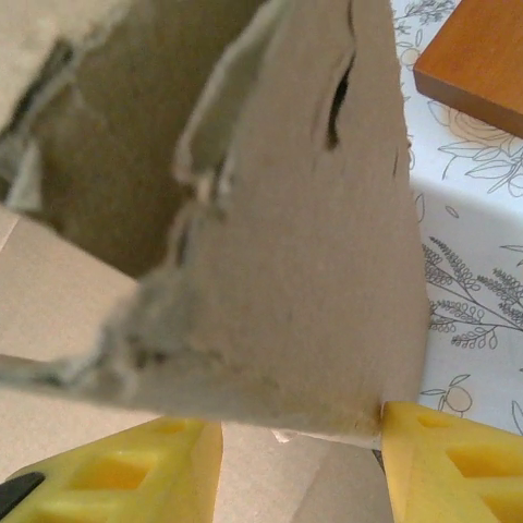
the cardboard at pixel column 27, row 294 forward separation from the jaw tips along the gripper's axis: 7 in
